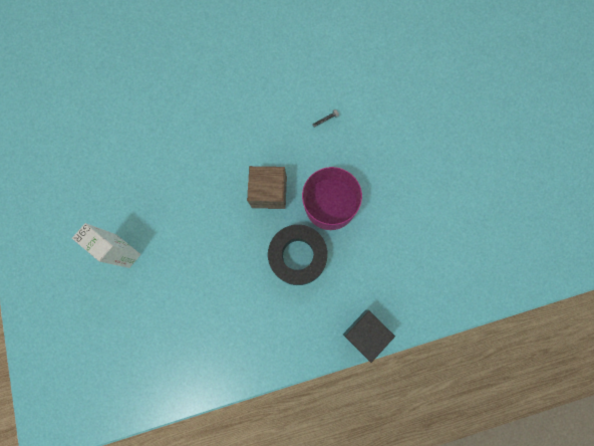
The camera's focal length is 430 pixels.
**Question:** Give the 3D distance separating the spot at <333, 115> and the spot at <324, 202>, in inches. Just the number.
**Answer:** 4

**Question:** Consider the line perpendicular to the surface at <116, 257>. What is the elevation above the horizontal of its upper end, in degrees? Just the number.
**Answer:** 0

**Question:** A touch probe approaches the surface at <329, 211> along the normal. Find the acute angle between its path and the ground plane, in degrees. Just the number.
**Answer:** 90

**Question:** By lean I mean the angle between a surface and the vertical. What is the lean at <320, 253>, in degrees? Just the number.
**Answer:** 90

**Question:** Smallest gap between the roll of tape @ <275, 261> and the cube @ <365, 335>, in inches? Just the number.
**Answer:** 2

